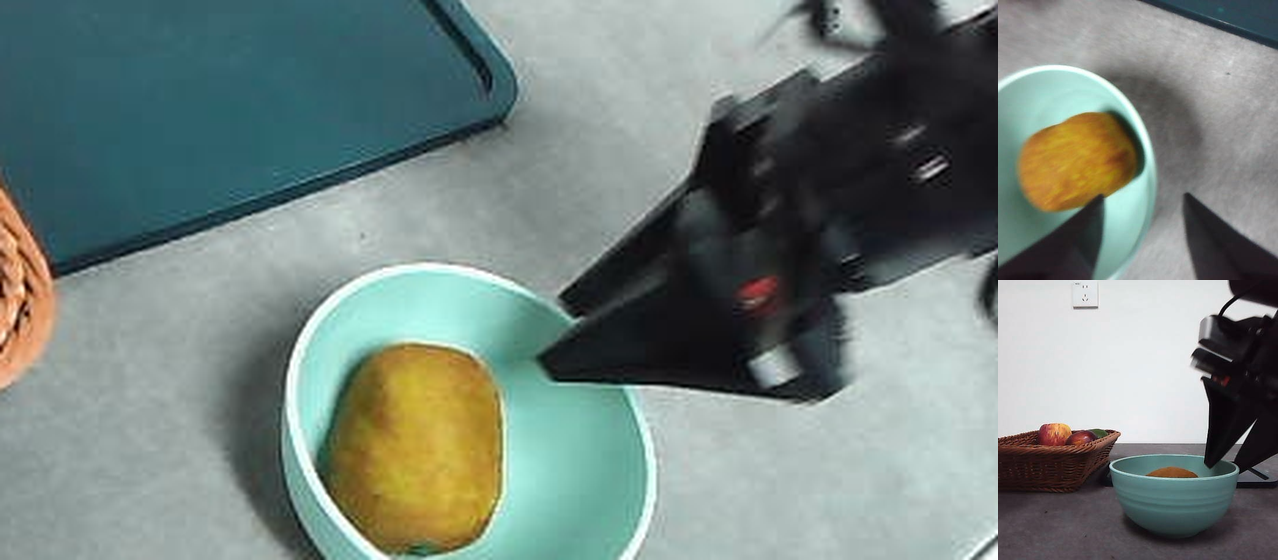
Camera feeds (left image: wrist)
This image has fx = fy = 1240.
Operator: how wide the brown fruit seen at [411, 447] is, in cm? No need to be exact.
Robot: 5cm wide.
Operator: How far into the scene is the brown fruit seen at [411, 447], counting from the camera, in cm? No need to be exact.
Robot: Close to 37cm.
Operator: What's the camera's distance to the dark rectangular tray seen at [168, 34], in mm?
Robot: Estimated at 486mm.
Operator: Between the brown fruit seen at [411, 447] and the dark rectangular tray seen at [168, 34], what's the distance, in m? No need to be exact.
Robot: Close to 0.21m.
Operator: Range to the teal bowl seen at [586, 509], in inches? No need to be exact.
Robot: About 16in.
